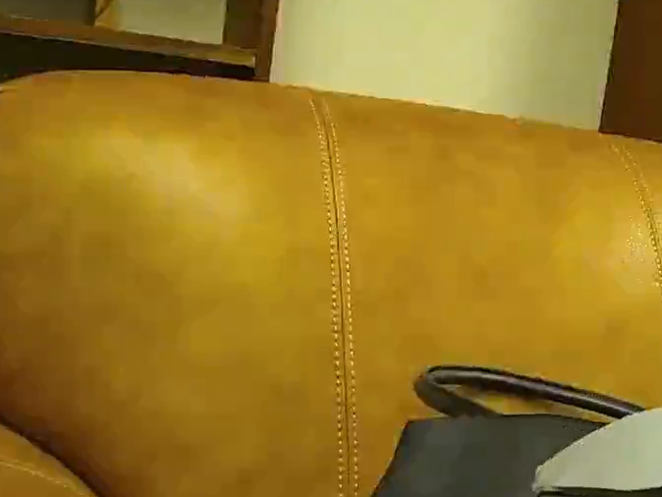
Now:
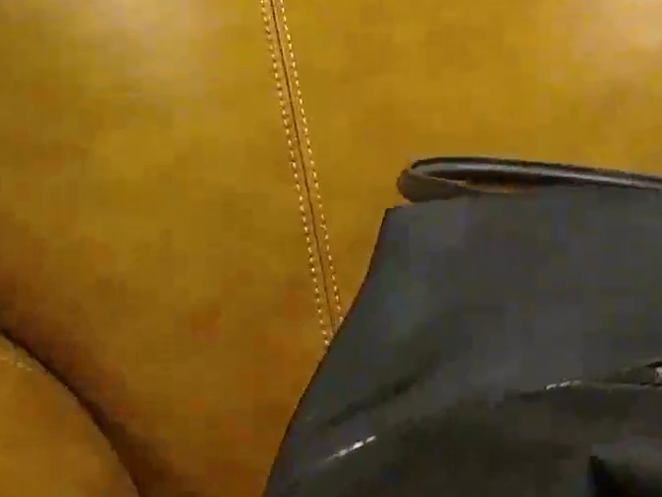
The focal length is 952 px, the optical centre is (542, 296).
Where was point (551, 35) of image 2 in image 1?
[559, 280]
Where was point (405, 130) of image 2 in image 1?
[431, 344]
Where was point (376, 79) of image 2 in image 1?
[413, 300]
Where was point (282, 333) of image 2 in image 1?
out of view
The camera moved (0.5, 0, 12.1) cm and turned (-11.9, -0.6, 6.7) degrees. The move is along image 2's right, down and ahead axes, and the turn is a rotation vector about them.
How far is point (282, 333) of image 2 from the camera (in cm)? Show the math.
Match in image 1: out of view, so can't triangulate
Depth by eye ≈ 53.5 cm
